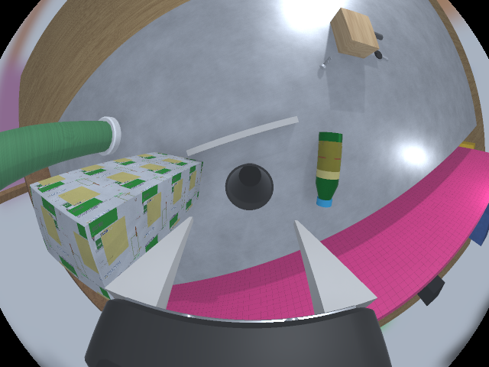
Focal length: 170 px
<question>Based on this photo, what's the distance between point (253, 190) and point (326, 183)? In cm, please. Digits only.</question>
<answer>12.7</answer>
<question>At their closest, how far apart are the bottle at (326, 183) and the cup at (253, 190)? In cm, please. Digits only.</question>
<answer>9.2</answer>
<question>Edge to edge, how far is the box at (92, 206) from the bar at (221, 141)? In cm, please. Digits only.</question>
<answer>0.7</answer>
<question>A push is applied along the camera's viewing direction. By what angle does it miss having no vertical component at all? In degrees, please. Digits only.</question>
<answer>75</answer>
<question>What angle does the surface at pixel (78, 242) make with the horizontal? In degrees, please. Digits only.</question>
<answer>0</answer>
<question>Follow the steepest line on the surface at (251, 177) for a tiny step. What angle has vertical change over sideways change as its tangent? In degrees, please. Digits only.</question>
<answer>0</answer>
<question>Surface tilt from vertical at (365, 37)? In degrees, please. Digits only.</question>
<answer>90</answer>
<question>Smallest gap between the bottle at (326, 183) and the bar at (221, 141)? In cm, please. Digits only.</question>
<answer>4.1</answer>
